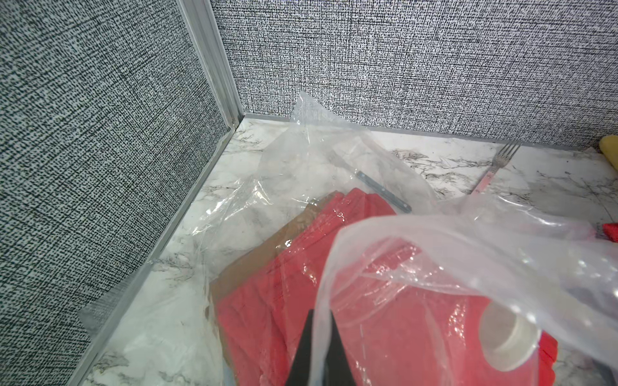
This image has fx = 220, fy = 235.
**Question:** Say the depth of the surface at column 502, row 76.
Options: 40 millimetres | 188 millimetres | 86 millimetres | 411 millimetres
**Answer:** 411 millimetres

**Question:** How far from the surface at column 502, row 76 is the surface at column 213, row 179?
Options: 582 millimetres | 348 millimetres
**Answer:** 582 millimetres

**Question:** If I'm looking through this camera, how far away is the surface at column 213, row 179?
Options: 742 millimetres | 1342 millimetres | 410 millimetres
**Answer:** 410 millimetres

**Question:** From the camera, how far is the surface at column 529, row 79?
Options: 226 millimetres | 126 millimetres | 406 millimetres | 727 millimetres
**Answer:** 406 millimetres

**Question:** What's the depth to the surface at column 224, row 25?
Options: 1245 millimetres | 443 millimetres | 743 millimetres | 264 millimetres
**Answer:** 443 millimetres

**Question:** Farther one, the surface at column 234, row 55 or the surface at column 95, row 314?
Options: the surface at column 95, row 314 | the surface at column 234, row 55
**Answer:** the surface at column 234, row 55

